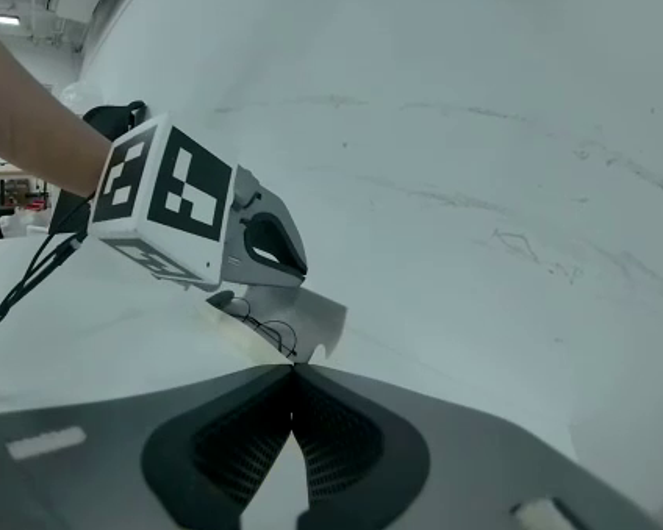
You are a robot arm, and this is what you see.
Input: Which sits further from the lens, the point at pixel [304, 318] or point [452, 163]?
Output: point at pixel [304, 318]
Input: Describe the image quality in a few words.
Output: Slightly soft, with muted colours
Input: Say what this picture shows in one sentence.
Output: A wrist-level view over a scuffed white surface shows dark gripper jaws at the bottom and, at the upper left, an arm with another grey gripper attached to a cube covered in black-and-white markers.
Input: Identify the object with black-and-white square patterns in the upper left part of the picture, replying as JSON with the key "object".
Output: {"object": "white cube with fiducial markers"}
